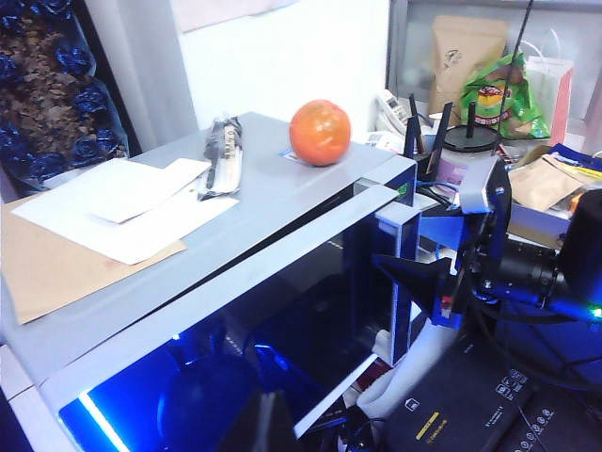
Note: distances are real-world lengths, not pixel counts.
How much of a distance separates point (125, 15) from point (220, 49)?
19.4 centimetres

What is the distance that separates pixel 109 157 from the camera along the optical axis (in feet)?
2.373

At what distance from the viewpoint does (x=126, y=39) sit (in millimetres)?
827

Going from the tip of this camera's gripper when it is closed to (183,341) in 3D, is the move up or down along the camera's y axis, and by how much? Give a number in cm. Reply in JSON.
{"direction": "down", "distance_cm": 5.1}

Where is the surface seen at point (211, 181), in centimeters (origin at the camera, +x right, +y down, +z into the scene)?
(-11.5, -5.4, 50.2)

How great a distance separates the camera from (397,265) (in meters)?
0.399

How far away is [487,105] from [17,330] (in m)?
0.973

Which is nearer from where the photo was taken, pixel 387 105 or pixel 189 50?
pixel 189 50

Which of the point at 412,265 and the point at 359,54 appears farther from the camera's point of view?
the point at 359,54

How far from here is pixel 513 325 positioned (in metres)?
0.831

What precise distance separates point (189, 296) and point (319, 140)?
0.236 meters

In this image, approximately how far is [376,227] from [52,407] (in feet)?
0.975

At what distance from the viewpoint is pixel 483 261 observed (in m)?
0.384

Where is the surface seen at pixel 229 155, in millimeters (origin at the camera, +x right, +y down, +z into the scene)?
(-103, -91, 548)

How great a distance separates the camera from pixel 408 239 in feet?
1.348

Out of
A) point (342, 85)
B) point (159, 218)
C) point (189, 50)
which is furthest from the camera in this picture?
point (342, 85)

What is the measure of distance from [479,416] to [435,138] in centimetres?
53.9

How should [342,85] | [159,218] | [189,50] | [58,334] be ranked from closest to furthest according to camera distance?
[58,334]
[159,218]
[189,50]
[342,85]

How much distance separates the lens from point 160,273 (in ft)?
1.249

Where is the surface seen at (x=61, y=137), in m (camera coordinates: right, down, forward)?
(-0.391, -0.140, 0.678)

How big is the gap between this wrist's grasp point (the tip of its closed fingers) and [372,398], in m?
0.727

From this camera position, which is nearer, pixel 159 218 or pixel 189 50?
pixel 159 218

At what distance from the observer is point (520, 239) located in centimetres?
80.6

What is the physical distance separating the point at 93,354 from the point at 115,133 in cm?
51.6

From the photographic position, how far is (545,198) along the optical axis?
79.6 centimetres

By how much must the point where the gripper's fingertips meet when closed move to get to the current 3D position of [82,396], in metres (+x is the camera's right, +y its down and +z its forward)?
(-0.140, 0.074, 0.187)

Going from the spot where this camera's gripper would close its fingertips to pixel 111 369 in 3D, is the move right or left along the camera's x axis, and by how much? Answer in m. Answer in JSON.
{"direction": "left", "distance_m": 0.127}
